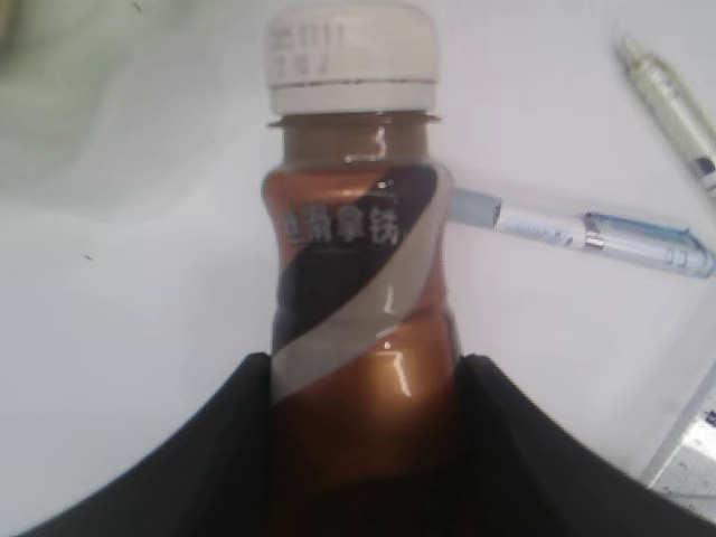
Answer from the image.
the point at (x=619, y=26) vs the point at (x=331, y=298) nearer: the point at (x=331, y=298)
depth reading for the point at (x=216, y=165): 20 cm
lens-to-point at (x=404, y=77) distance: 9 cm
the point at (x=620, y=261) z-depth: 21 cm
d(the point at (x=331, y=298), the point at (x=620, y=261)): 16 cm
